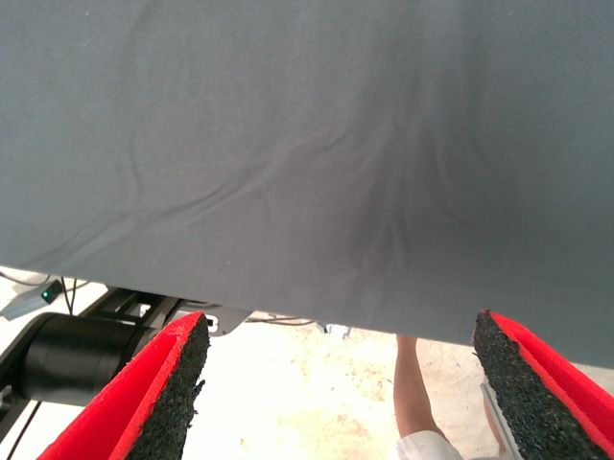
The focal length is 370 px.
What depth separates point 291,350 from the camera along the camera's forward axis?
130.0cm

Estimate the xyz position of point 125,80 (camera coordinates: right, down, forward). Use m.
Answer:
(-0.095, -0.080, 0.188)

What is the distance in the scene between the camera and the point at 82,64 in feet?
0.607

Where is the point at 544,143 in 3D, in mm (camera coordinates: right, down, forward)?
(128, -51, 198)

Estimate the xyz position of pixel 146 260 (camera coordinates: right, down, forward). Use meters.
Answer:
(-0.108, 0.016, 0.245)

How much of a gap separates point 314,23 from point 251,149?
0.230 feet

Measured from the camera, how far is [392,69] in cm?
18.2

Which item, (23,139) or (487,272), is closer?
(23,139)

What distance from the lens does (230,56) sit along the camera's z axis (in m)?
0.181

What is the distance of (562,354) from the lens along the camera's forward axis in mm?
279

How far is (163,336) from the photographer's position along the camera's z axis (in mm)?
82

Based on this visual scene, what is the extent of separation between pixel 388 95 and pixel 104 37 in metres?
0.143

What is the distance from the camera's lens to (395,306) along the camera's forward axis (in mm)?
259

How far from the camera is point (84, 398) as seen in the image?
47.2 centimetres

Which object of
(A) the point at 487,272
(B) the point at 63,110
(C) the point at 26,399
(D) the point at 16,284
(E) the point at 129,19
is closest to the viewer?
(E) the point at 129,19

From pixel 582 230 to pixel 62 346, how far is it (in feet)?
1.911

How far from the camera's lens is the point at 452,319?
0.866ft

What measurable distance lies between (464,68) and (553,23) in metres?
0.042

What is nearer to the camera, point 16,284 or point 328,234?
point 328,234

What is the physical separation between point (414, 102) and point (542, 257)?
134mm

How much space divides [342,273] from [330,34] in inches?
5.55

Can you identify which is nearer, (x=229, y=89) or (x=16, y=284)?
(x=229, y=89)

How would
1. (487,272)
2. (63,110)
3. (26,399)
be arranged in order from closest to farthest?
(63,110) → (487,272) → (26,399)
